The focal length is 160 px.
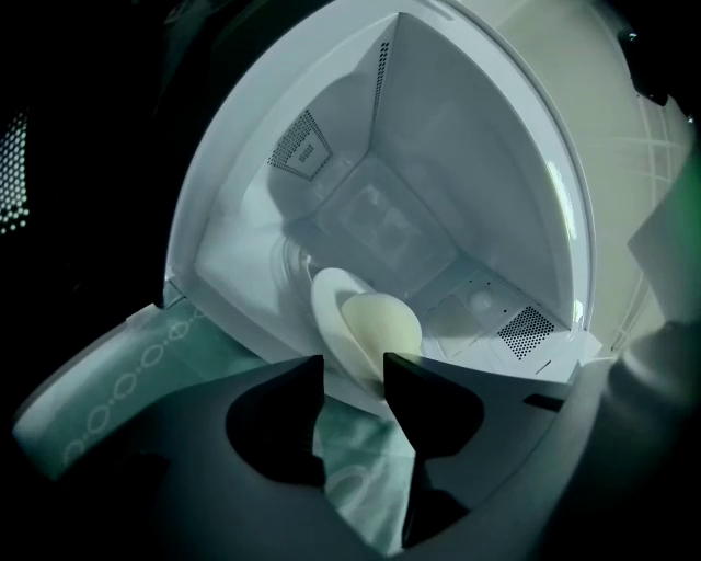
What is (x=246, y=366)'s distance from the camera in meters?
0.108

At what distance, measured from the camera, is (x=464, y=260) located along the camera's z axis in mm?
297

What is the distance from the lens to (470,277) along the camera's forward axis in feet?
0.868

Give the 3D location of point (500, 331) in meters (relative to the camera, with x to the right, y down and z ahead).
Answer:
(0.195, 0.070, 0.167)

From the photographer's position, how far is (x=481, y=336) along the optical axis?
0.186 metres

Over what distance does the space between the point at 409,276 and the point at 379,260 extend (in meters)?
0.078

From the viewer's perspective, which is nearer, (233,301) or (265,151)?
(265,151)

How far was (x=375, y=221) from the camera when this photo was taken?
31.7cm

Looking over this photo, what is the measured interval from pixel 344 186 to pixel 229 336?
29.5cm

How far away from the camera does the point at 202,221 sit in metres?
0.065

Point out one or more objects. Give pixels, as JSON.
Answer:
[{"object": "green patterned cloth", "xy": [351, 461]}, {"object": "pale yellow bun", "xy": [380, 325]}, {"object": "white plate", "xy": [334, 319]}]

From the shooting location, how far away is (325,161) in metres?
0.214

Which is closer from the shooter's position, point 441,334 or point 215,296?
point 215,296

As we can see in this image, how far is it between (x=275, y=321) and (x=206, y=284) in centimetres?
4.9

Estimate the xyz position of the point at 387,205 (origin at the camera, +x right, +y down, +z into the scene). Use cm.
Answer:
(6.9, -14.2, 30.1)

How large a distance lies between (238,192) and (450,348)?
29.4 centimetres

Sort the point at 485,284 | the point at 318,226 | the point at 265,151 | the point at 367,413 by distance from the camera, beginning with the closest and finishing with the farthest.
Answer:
the point at 265,151, the point at 367,413, the point at 485,284, the point at 318,226

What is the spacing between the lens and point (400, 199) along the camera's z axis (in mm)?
293
